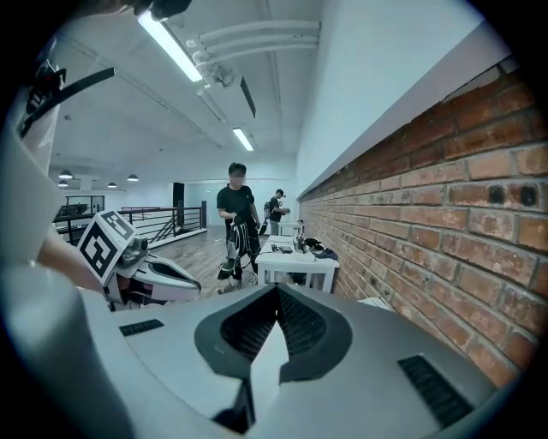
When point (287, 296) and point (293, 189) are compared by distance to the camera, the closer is point (287, 296).
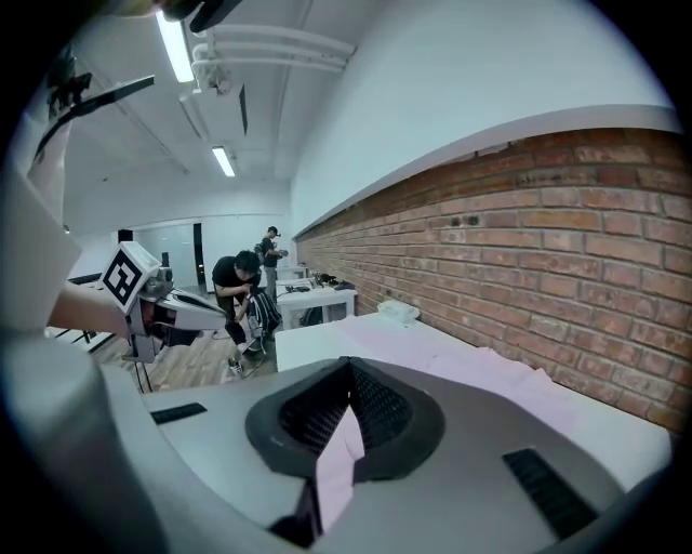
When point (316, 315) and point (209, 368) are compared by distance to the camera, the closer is point (209, 368).
